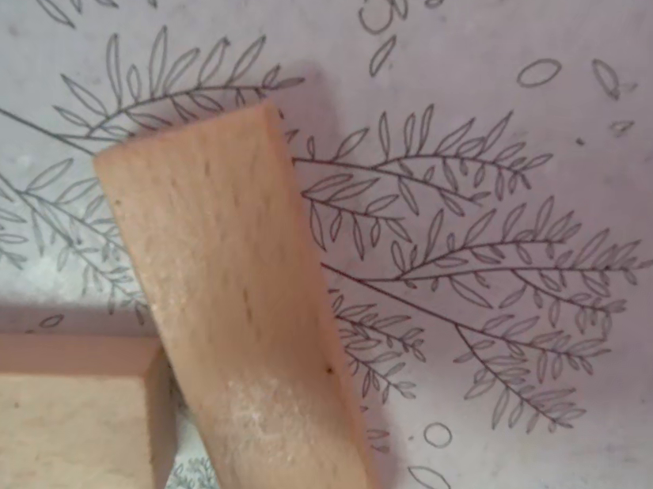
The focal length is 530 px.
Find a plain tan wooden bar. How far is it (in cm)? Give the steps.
Position in the image: (241, 321)
Opposite edges: (175, 374), (337, 328)
Apparent span = √((337 − 175)² + (374 − 328)²) = 168 px
Real span ≈ 3.0 cm
Depth = focal length × real span / apparent span = 530 × 3.0 / 168 = 9.5 cm
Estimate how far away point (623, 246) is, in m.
0.106
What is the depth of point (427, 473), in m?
0.124
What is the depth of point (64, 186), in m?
0.102
